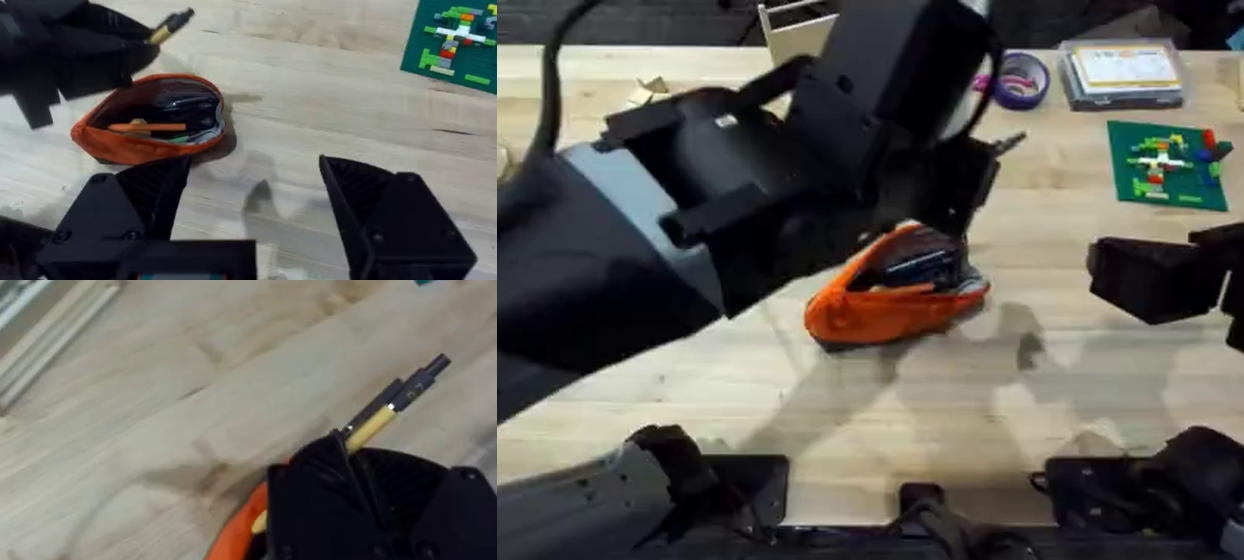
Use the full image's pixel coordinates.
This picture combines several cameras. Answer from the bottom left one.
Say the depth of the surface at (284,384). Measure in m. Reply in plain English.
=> The distance from the camera to the surface at (284,384) comes out to 0.409 meters.
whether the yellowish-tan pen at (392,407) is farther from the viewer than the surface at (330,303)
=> no
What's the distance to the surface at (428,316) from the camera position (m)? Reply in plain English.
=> The distance between the lens and the surface at (428,316) is 0.455 meters.
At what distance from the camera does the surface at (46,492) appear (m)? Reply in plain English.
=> The camera sees the surface at (46,492) at a depth of 0.354 meters.
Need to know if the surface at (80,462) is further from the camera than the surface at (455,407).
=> no
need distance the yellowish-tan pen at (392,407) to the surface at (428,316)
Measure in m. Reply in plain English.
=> The distance from the yellowish-tan pen at (392,407) to the surface at (428,316) is 0.328 meters.
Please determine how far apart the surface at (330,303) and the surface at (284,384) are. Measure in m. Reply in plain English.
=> Measured in 3D, the distance from the surface at (330,303) to the surface at (284,384) is 0.119 meters.
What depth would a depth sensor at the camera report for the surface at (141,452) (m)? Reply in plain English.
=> The depth of the surface at (141,452) is 0.373 meters.
